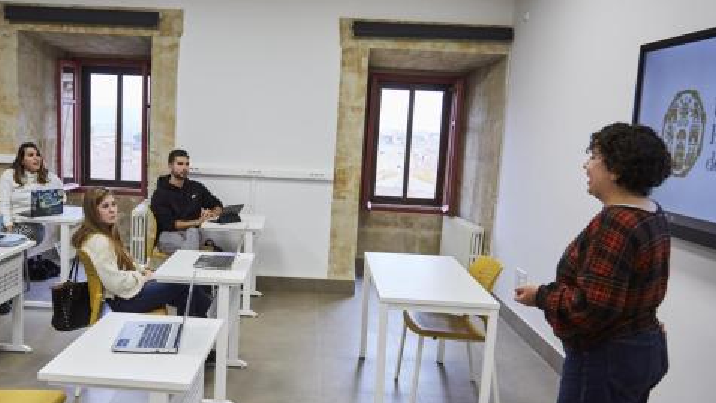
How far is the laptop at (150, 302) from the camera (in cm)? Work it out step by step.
Edge pixels: (107, 303), (190, 303)
Real size ≈ 31.0 cm
Apparent size = 190 - 107 = 83 px
Focal length ≈ 590 px
Distance from the camera = focal length × real size / apparent size = 590 × 31.0 / 83 = 220.4 cm
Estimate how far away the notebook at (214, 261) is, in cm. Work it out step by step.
Edge pixels: (196, 260), (234, 261)
Real size ≈ 23.2 cm
Apparent size = √((234 - 196)² + (261 - 260)²) = 38 px
Distance from the camera = focal length × real size / apparent size = 590 × 23.2 / 38 = 360.2 cm
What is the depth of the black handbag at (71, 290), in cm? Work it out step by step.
Edge pixels: (76, 254), (75, 330)
Real size ≈ 40.1 cm
Apparent size = √((76 - 75)² + (330 - 254)²) = 76 px
Distance from the camera = focal length × real size / apparent size = 590 × 40.1 / 76 = 311.3 cm
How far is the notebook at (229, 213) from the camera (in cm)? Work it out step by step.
Edge pixels: (216, 222), (244, 204)
Real size ≈ 29.3 cm
Apparent size = √((244 - 216)² + (222 - 204)²) = 33 px
Distance from the camera = focal length × real size / apparent size = 590 × 29.3 / 33 = 523.8 cm
